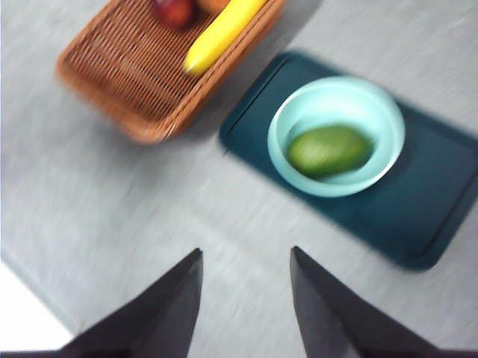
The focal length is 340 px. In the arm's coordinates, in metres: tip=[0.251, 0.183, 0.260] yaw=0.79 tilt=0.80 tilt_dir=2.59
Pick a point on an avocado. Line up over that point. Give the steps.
Avocado: pixel (328, 150)
Going straight down, the gripper lands at: (295, 298)
Offset right in the image ≈ 0.042 m
Offset up in the image ≈ 0.129 m
Image right, in the arm's axes = (cos(yaw), sin(yaw)) = (cos(0.79), sin(0.79)) = (0.704, 0.710)
Image up, in the arm's axes = (-sin(yaw), cos(yaw)) = (-0.710, 0.704)
Move = offset right · image right + offset up · image up = 0.042 · (0.704, 0.710) + 0.129 · (-0.710, 0.704) = (-0.062, 0.121) m
Goal = tip + move = (0.251, 0.183) + (-0.062, 0.121) = (0.189, 0.304) m
Length of the move = √((-0.062)² + 0.121²) = 0.136 m
Lined up already (within 0.02 m)? 0.136 ≥ 0.02, so no
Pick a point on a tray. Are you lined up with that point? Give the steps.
Tray: pixel (433, 201)
Going straight down, the gripper lands at: (295, 298)
Offset right in the image ≈ 0.140 m
Offset up in the image ≈ 0.091 m
Image right, in the arm's axes = (cos(yaw), sin(yaw)) = (cos(0.79), sin(0.79)) = (0.704, 0.710)
Image up, in the arm's axes = (-sin(yaw), cos(yaw)) = (-0.710, 0.704)
Move = offset right · image right + offset up · image up = 0.140 · (0.704, 0.710) + 0.091 · (-0.710, 0.704) = (0.034, 0.163) m
Goal = tip + move = (0.251, 0.183) + (0.034, 0.163) = (0.285, 0.346) m
Length of the move = √(0.034² + 0.163²) = 0.167 m
Lined up (within 0.02 m)? 0.167 ≥ 0.02, so no
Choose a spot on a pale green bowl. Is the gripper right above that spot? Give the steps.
Pale green bowl: pixel (336, 93)
Going straight down, the gripper lands at: (295, 298)
Offset right in the image ≈ 0.055 m
Offset up in the image ≈ 0.193 m
Image right, in the arm's axes = (cos(yaw), sin(yaw)) = (cos(0.79), sin(0.79)) = (0.704, 0.710)
Image up, in the arm's axes = (-sin(yaw), cos(yaw)) = (-0.710, 0.704)
Move = offset right · image right + offset up · image up = 0.055 · (0.704, 0.710) + 0.193 · (-0.710, 0.704) = (-0.098, 0.175) m
Goal = tip + move = (0.251, 0.183) + (-0.098, 0.175) = (0.153, 0.358) m
Length of the move = √((-0.098)² + 0.175²) = 0.201 m
Lined up (within 0.02 m)? 0.201 ≥ 0.02, so no
